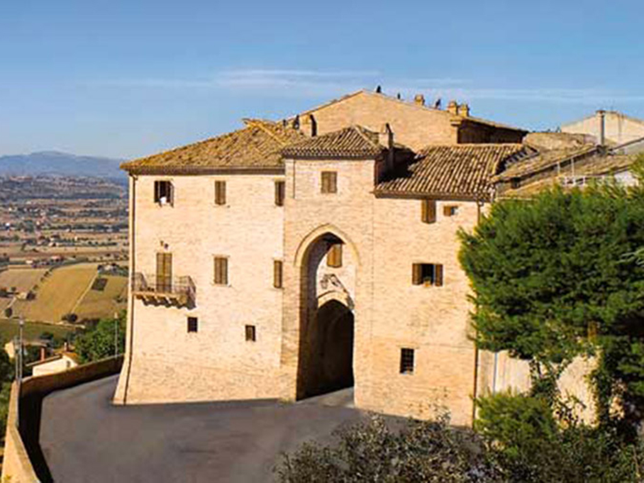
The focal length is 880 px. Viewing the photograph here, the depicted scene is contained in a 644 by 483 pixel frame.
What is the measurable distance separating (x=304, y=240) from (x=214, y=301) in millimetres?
4492

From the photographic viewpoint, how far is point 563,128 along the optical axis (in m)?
43.8

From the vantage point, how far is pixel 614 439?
56.9ft

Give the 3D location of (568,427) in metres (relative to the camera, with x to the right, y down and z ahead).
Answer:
(4.56, 3.45, 16.38)

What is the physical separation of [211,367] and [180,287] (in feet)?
10.3

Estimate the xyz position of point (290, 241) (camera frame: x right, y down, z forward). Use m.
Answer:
(-1.05, -0.01, 29.98)

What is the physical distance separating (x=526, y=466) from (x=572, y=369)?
22.5 feet

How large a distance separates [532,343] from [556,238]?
7.77 ft

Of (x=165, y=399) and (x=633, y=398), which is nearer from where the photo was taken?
(x=633, y=398)

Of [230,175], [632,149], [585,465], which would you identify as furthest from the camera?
[230,175]

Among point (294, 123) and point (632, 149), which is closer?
point (632, 149)

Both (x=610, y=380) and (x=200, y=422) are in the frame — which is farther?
(x=200, y=422)

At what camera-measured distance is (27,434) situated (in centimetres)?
2970

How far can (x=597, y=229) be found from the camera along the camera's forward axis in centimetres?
1838

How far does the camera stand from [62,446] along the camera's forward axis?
1109 inches

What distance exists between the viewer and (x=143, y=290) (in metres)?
32.9

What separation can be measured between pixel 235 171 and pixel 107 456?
416 inches

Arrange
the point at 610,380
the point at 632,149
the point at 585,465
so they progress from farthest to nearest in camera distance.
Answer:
the point at 632,149, the point at 610,380, the point at 585,465

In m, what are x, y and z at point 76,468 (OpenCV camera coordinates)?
(-7.20, 6.67, 25.95)

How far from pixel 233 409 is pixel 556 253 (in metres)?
15.3

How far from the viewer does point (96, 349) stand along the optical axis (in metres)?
50.0

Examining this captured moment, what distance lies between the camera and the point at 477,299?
2128 centimetres

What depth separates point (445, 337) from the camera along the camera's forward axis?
27.5 metres
